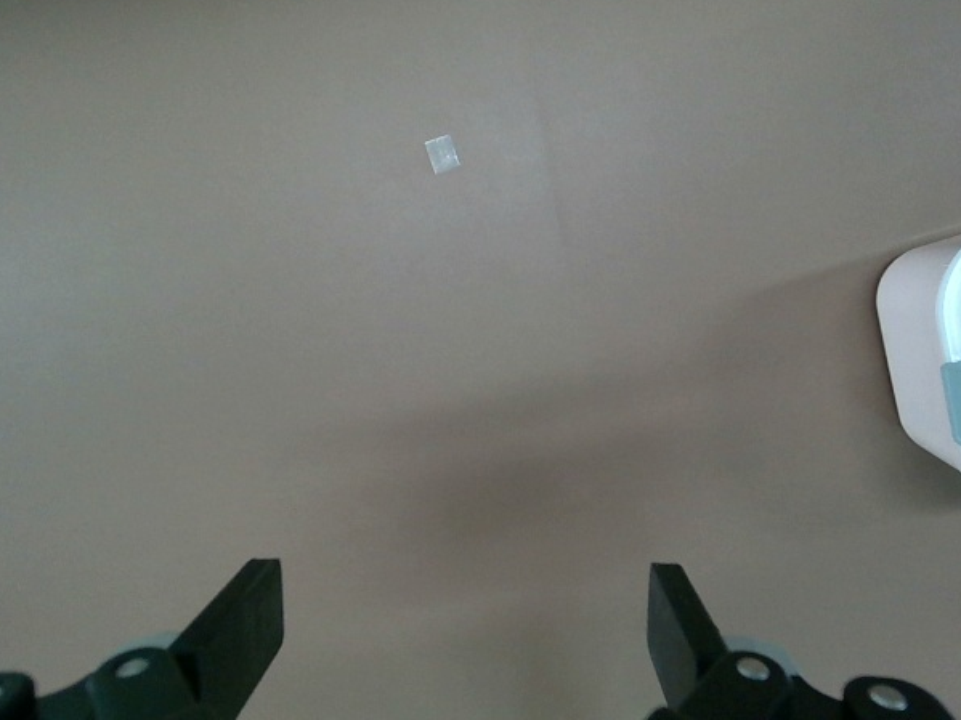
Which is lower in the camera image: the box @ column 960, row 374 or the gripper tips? In the camera image, the gripper tips appear lower than the box @ column 960, row 374.
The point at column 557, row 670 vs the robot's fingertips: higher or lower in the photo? In the photo, the point at column 557, row 670 appears lower than the robot's fingertips.
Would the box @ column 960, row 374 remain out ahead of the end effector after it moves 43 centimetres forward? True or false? false
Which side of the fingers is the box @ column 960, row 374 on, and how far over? That's 329 millimetres to the right.
